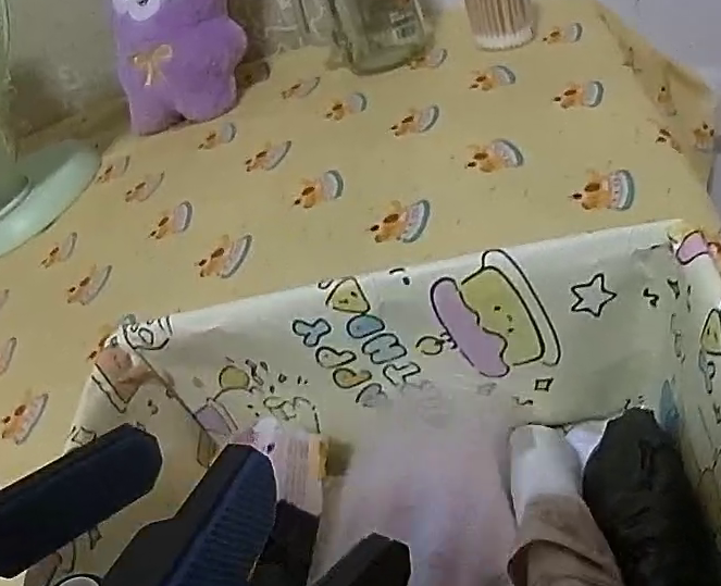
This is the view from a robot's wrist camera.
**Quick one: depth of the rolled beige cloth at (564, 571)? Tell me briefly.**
I'd estimate 0.143 meters.

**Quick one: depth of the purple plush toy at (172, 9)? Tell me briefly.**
I'd estimate 0.552 meters.

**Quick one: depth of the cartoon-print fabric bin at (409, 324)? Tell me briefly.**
I'd estimate 0.205 meters.

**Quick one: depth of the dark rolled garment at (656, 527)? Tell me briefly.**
I'd estimate 0.158 meters.

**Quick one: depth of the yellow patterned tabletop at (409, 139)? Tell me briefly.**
I'd estimate 0.456 meters.

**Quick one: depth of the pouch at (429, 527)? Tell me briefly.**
I'd estimate 0.183 meters.

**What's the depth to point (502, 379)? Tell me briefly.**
0.213 meters from the camera.

